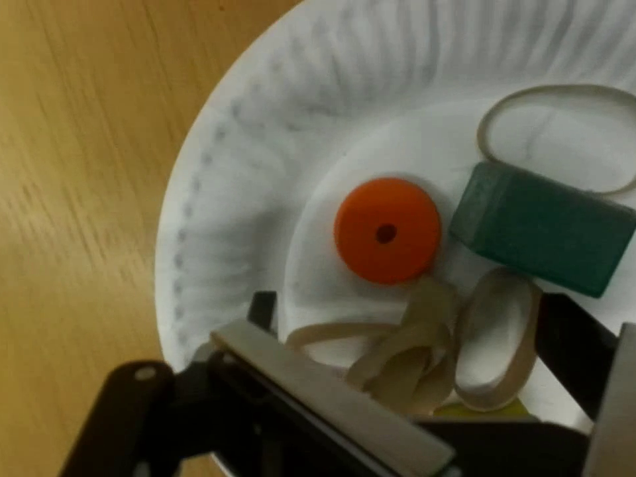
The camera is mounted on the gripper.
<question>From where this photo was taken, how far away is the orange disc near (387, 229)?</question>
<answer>About 17.9 cm</answer>
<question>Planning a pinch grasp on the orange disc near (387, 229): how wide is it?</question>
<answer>About 3.8 cm</answer>
